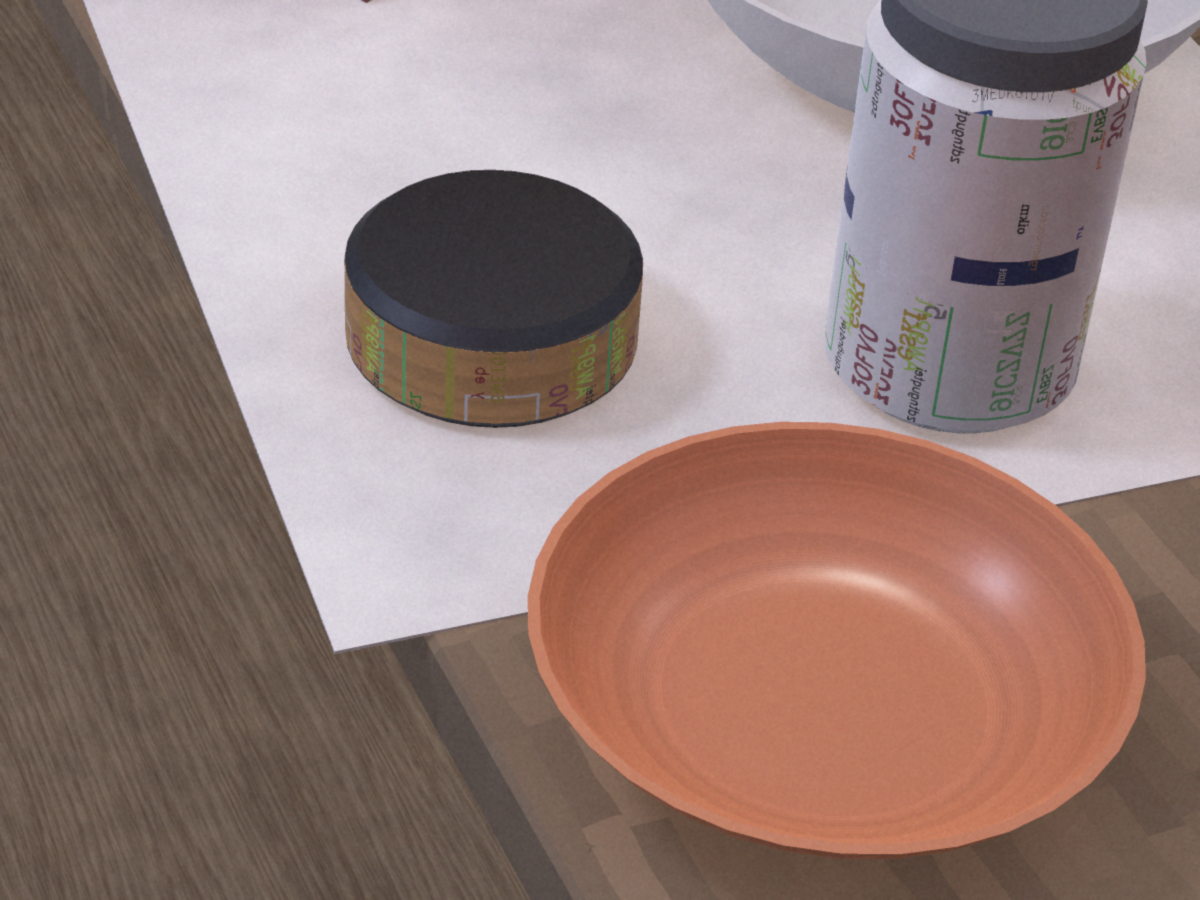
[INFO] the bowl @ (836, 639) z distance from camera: 67.4 centimetres
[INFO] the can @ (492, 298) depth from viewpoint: 72.6 centimetres
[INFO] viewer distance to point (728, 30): 90.9 centimetres
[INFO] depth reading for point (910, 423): 74.8 centimetres
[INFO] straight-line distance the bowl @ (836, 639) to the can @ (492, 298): 13.8 centimetres
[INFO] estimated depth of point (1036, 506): 68.0 centimetres
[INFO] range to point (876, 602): 68.6 centimetres
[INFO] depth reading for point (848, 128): 86.6 centimetres
